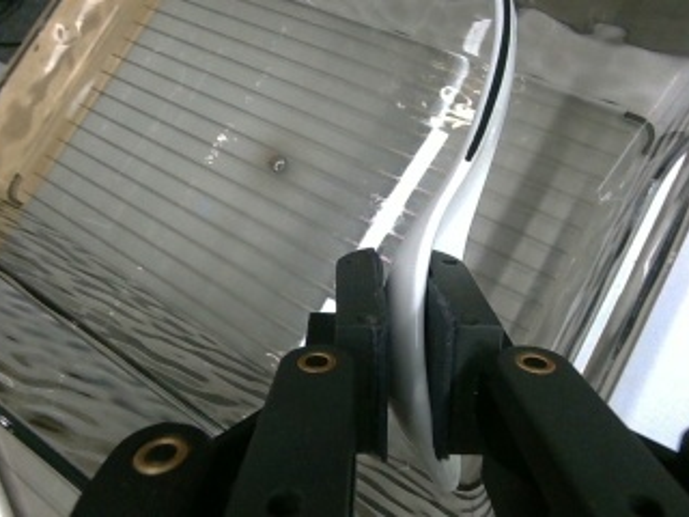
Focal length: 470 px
Question: Let me know the depth of the spot at x=147, y=261. (Unit: cm)
Answer: roughly 20.9 cm

Question: Is the spot at x=1, y=412 nearer to the point the photo was taken from than the spot at x=513, y=197? Write 1 for yes and 0 for no.
Answer: 1

Question: Estimate how far from the lens the spot at x=582, y=278 is. (Unit: cm)
Answer: roughly 16.2 cm

Question: Give me the range from the camera to the spot at x=171, y=37. (Unit: cm)
Answer: roughly 23.3 cm

Question: how about the spot at x=3, y=332, is it farther than 8 cm from the camera
Write 1 for yes and 0 for no.
Answer: 1

Question: depth from camera for the spot at x=169, y=313
(Unit: cm)
Answer: roughly 20.0 cm

